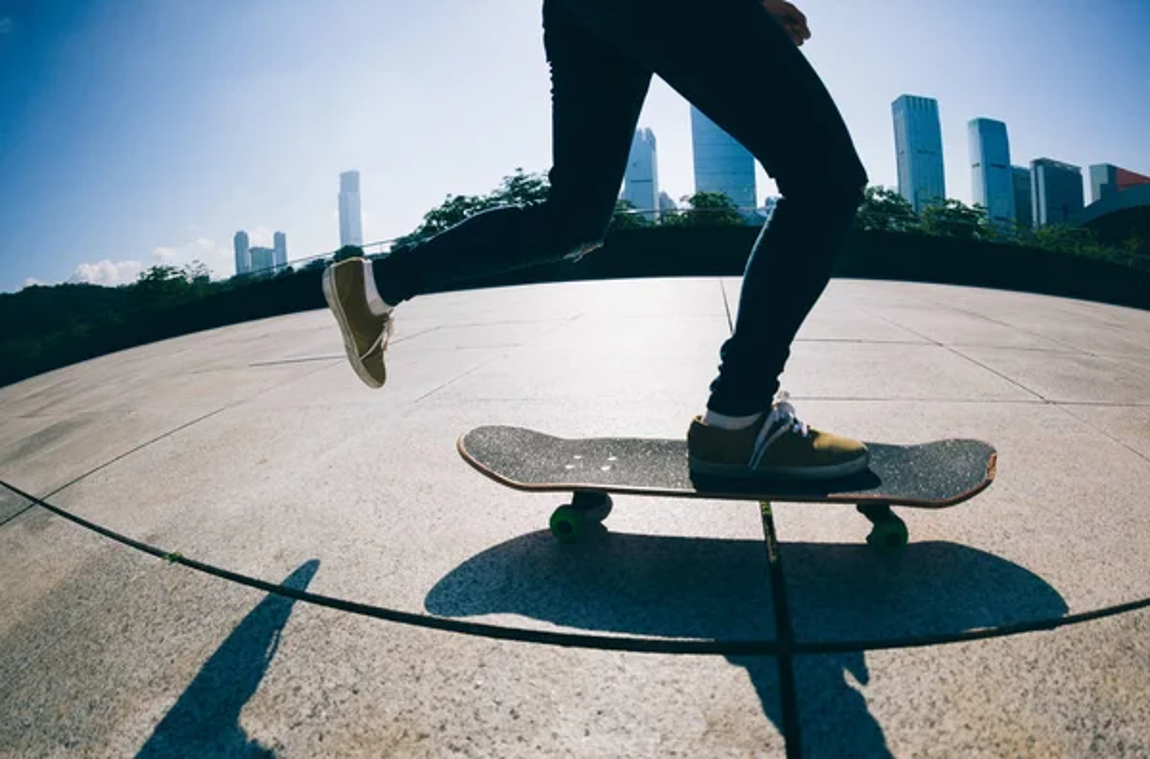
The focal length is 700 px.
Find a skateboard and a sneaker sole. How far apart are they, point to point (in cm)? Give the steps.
Skateboard: pixel (675, 476), depth ≈ 105.1 cm
Sneaker sole: pixel (781, 470), depth ≈ 103.1 cm
Gap across the image ≈ 15.3 cm
Depth gap = 105.1 - 103.1 = 2.0 cm
Total distance = √(gap across the image² + depth gap²) = √(15.3² + 2.0²) = 15.4 cm
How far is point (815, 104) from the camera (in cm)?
95.5
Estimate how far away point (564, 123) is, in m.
1.21
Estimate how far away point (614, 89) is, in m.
1.16
